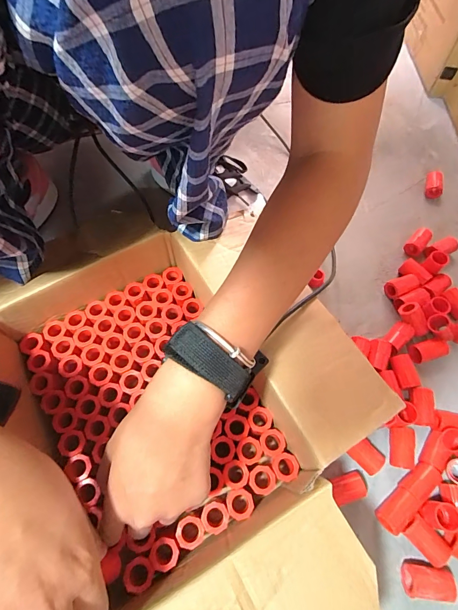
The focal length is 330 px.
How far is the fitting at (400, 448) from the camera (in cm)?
35.2
